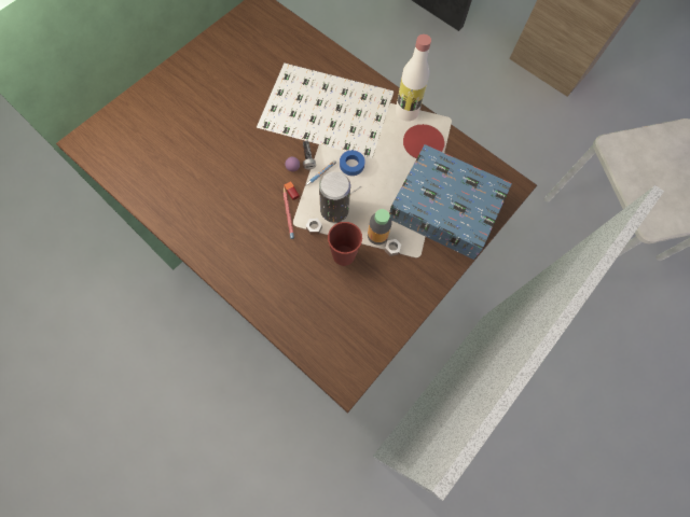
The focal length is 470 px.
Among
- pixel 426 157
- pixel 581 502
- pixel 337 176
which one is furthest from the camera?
pixel 581 502

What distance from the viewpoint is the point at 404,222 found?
3.474 feet

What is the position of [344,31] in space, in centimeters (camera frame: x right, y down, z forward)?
(-0.3, -119.2, 247.4)

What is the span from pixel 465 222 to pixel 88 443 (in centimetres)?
161.3

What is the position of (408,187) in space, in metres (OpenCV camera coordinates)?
(0.139, -0.156, 1.039)

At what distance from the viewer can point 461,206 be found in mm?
1027

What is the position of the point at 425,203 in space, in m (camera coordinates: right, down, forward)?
(0.175, -0.121, 1.027)

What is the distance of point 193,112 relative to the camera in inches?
46.19

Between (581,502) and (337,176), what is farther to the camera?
(581,502)

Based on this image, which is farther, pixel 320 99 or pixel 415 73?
pixel 320 99

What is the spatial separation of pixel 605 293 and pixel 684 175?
56.2cm

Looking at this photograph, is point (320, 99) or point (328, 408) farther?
point (328, 408)

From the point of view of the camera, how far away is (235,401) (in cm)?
181.8

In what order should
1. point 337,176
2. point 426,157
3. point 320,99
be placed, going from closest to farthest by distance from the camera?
1. point 337,176
2. point 426,157
3. point 320,99

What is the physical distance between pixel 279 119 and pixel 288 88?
9.4 cm

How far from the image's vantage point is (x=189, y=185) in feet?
3.616

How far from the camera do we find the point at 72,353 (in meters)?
1.864

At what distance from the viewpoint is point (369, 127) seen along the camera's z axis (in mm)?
1169

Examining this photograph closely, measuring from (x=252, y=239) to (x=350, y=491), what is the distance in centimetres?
113.6

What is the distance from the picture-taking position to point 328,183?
974mm

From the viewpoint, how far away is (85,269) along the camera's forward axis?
198.5cm

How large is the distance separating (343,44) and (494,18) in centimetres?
83.6

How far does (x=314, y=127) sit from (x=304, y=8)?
5.590 feet
